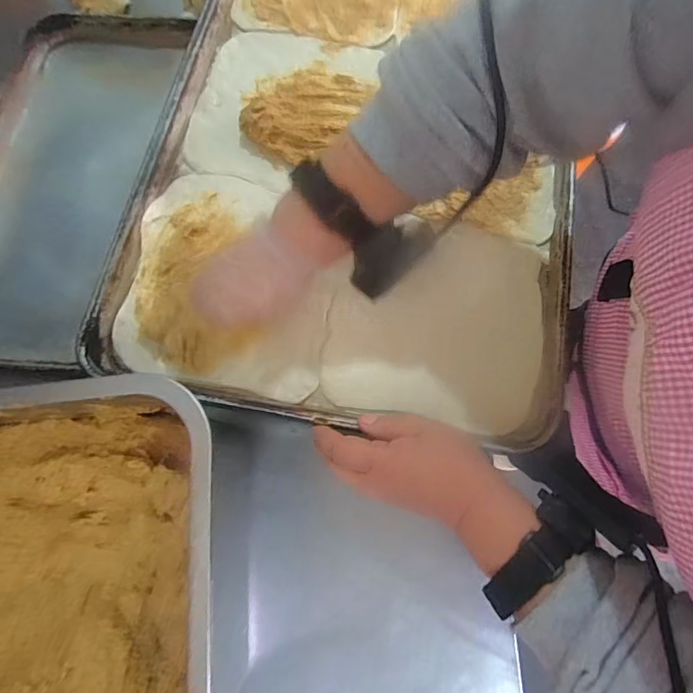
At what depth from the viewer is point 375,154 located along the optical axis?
0.279 metres

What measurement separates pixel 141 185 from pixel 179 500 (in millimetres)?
284

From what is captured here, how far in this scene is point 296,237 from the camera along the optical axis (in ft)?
1.059

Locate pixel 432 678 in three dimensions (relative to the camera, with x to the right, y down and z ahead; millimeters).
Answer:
(76, 268, 398)

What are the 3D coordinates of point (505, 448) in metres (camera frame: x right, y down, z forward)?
(0.128, 0.077, 0.353)

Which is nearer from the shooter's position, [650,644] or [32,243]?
[650,644]

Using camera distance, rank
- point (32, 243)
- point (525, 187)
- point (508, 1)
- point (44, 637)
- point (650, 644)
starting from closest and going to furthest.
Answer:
point (508, 1) → point (650, 644) → point (44, 637) → point (525, 187) → point (32, 243)

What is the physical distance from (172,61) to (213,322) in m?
0.384

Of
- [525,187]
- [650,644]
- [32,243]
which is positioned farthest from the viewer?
[32,243]

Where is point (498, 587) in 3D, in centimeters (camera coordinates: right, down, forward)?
(10.3, 15.5, 30.5)

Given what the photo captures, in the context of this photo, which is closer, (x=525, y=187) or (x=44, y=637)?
(x=44, y=637)

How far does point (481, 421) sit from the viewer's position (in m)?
0.379

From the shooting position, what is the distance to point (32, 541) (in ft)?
1.229

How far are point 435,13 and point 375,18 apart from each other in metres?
0.069

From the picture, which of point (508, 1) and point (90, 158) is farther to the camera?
point (90, 158)

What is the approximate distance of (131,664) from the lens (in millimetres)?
331

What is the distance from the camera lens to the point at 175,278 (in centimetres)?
43.1

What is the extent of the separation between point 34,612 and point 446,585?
30.5 centimetres

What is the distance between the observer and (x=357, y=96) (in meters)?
0.453

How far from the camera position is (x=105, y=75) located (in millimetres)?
525

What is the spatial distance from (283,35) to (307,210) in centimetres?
30.4

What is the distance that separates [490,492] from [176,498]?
0.725 feet

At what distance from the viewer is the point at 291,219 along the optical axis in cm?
32.5
